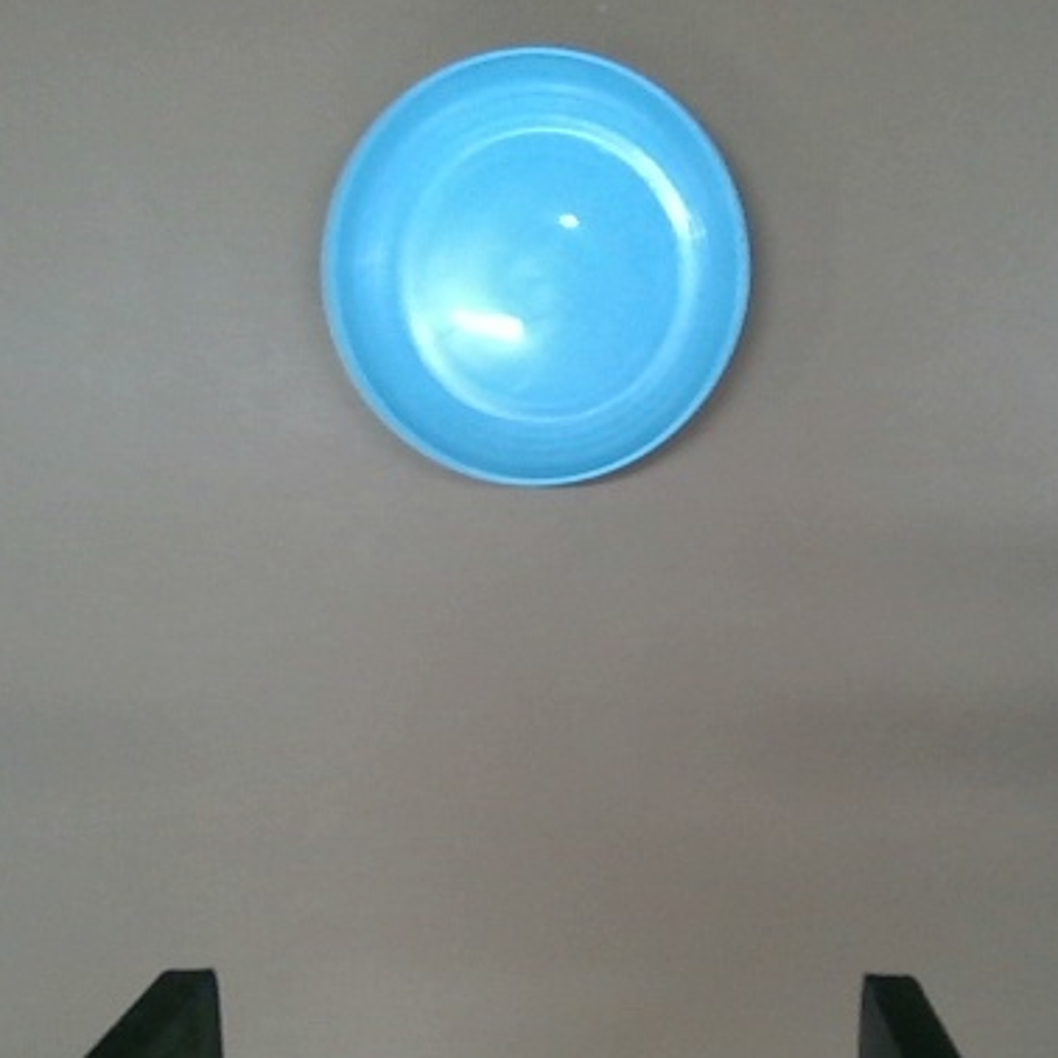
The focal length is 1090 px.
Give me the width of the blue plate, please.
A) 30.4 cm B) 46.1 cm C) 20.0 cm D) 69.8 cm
C

